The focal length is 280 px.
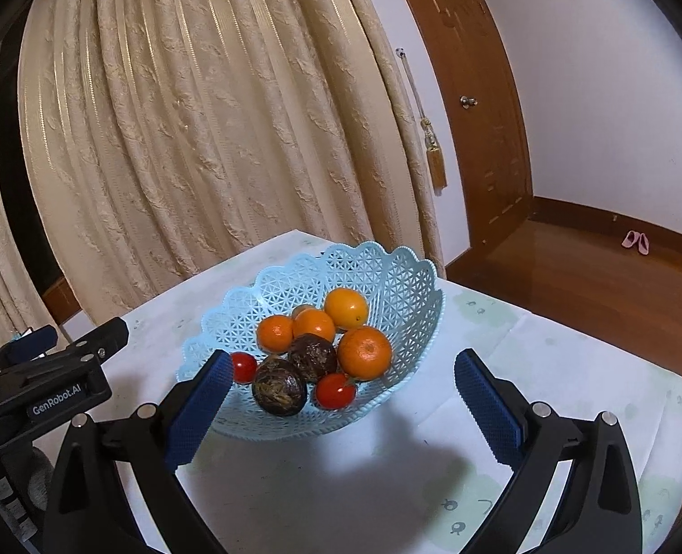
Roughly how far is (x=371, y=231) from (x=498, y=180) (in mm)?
1167

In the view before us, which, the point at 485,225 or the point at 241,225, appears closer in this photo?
the point at 241,225

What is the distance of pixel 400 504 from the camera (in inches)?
4.32

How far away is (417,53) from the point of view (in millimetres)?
939

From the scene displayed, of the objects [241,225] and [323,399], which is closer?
[323,399]

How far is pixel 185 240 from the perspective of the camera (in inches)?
24.18

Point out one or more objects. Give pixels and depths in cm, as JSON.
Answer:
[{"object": "wooden door", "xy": [480, 115], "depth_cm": 125.8}, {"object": "light blue lattice basket", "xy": [390, 268], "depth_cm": 25.3}]

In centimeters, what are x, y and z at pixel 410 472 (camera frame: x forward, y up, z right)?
(12.6, -11.2, 3.9)

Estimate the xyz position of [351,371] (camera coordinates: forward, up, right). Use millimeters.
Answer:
(181, -64, 7)

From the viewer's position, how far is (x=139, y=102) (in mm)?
498

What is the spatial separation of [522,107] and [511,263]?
126.8 centimetres

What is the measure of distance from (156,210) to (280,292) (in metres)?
0.485

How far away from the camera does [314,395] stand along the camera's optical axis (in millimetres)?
176

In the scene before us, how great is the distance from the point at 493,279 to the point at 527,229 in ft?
2.457

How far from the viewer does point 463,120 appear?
1.193 metres

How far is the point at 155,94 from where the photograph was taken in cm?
51.6

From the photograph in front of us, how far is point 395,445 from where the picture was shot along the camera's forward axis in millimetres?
144

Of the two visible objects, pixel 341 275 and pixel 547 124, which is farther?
pixel 547 124
